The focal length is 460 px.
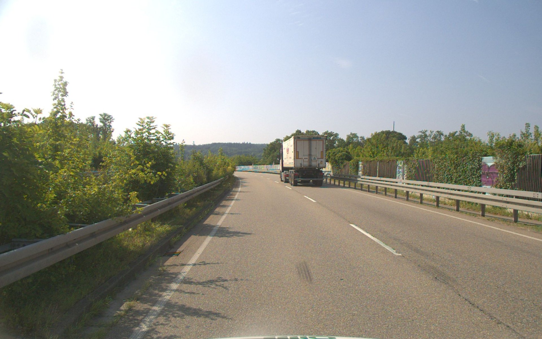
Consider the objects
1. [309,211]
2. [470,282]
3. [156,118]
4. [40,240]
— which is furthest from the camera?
[309,211]

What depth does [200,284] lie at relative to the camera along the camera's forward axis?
614 cm

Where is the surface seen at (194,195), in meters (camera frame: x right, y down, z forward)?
(-2.85, 0.96, 16.07)

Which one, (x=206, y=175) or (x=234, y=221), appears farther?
(x=206, y=175)

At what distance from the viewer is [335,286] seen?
608 cm

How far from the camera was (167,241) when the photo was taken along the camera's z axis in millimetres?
8722

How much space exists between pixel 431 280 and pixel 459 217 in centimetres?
828

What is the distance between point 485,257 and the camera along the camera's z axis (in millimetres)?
7901

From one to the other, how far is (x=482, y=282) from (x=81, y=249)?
5.34 m

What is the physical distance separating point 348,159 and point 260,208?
35.4 m

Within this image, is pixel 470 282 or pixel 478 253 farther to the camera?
pixel 478 253

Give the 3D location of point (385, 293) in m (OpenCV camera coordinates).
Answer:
(1.40, 1.54, 5.83)

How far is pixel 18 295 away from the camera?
4733mm

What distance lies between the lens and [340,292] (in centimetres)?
570

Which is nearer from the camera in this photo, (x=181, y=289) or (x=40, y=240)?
(x=40, y=240)

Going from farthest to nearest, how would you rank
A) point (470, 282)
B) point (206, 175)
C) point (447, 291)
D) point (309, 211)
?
point (206, 175)
point (309, 211)
point (470, 282)
point (447, 291)

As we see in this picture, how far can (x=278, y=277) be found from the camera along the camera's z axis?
644cm

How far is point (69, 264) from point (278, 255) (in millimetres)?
3396

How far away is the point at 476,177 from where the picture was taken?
2176 cm

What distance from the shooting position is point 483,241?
31.5 feet

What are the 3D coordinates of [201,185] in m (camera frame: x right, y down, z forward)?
(-3.12, 0.75, 19.26)

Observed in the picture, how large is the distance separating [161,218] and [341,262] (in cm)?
577

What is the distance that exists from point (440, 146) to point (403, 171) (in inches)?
137
